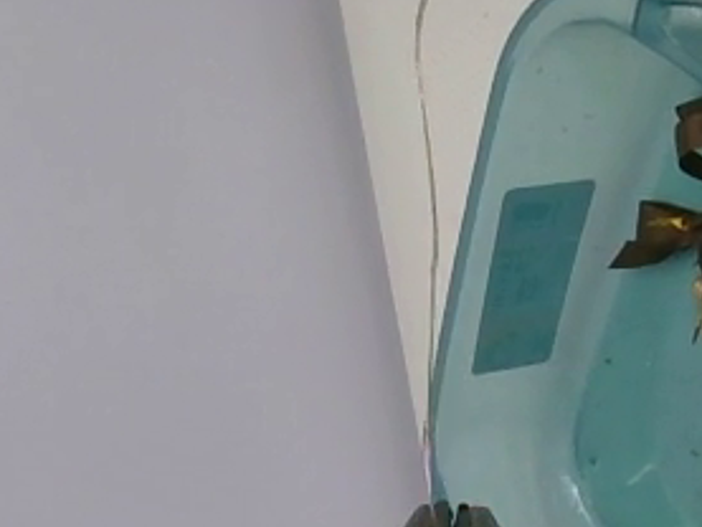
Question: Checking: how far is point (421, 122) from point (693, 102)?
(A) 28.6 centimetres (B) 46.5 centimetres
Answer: A

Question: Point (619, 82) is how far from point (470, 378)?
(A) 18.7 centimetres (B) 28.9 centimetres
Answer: A

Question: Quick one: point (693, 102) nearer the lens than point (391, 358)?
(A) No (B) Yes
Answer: B

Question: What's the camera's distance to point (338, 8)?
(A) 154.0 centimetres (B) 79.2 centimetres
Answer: B

